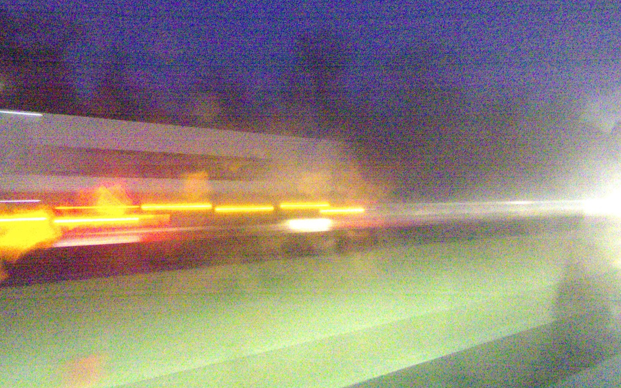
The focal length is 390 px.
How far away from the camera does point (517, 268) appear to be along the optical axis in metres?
4.60

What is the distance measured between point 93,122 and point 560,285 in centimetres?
1352

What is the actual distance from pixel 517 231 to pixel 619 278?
217cm

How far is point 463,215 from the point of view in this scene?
23.3ft

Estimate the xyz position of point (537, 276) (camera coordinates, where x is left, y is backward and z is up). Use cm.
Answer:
(-264, -473, -92)

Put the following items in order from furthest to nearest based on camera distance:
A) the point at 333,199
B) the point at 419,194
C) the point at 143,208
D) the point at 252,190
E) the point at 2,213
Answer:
the point at 419,194 → the point at 333,199 → the point at 252,190 → the point at 143,208 → the point at 2,213

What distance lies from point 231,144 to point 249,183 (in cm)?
171

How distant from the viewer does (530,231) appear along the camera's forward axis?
4.89 metres

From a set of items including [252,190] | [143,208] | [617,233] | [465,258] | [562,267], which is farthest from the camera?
[252,190]

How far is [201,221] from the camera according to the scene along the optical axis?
15.0 m

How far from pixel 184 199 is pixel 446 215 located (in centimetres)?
1050

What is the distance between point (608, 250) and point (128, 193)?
13.2m

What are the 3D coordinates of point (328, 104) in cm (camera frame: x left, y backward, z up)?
(-265, -6004, 1337)

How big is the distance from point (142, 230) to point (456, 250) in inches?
486

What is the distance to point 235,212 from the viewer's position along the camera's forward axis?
51.8 ft

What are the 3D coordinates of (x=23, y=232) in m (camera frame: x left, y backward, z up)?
(8.97, -11.81, -1.18)

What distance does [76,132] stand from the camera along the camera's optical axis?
12592mm

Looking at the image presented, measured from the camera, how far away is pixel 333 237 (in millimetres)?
5645

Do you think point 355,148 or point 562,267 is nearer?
point 562,267

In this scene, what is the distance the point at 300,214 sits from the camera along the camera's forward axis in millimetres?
17573

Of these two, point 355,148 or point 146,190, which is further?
point 355,148

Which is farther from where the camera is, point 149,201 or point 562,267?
point 149,201

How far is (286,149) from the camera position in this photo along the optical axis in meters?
17.1
